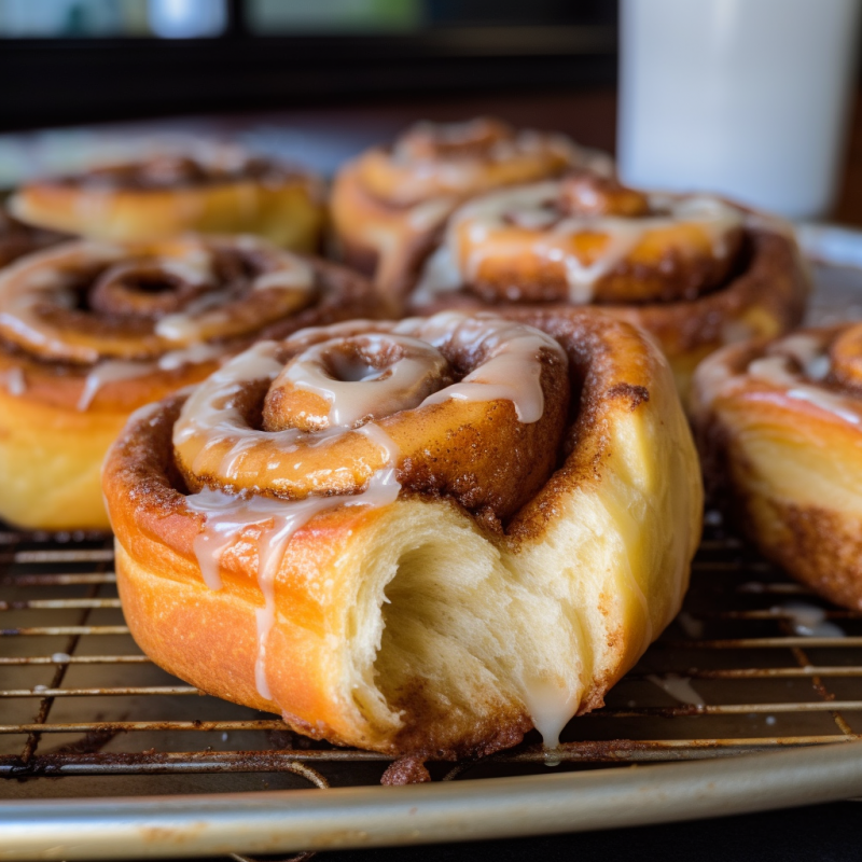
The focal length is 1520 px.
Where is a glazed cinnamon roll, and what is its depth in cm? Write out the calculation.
Pixel: (409, 527)
Edges: (116, 557), (698, 497)
Apparent size = √((698 - 116)² + (557 - 497)²) = 585 px
Actual size ≈ 9.8 cm
Depth = focal length × actual size / apparent size = 1520 × 9.8 / 585 = 25.5 cm
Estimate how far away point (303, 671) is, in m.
0.242
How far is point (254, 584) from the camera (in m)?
0.243
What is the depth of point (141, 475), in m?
0.262
